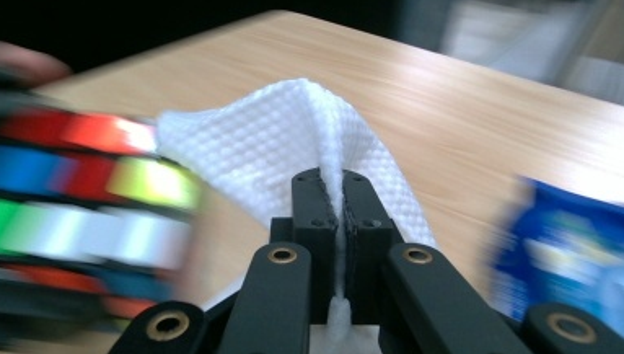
* **depth to the point at (x=401, y=188):** 12.7 cm
* **direct distance the point at (x=101, y=23)–the white wipe at (x=281, y=154):** 102.2 cm
* **the white wipe at (x=281, y=154) camera distance:** 12.1 cm
* **camera-to-point at (x=574, y=172) distance:** 30.2 cm
